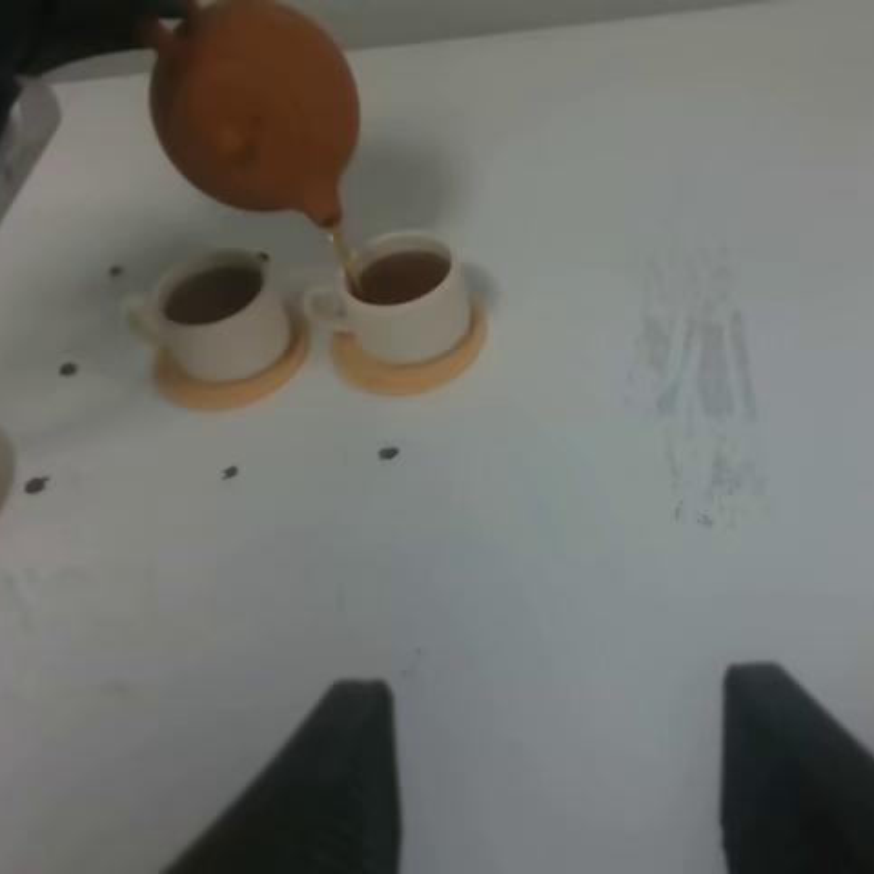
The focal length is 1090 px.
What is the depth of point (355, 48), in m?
0.74
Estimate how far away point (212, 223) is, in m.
0.61
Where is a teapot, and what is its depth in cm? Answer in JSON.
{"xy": [255, 101], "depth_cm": 40.5}
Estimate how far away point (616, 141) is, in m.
0.61
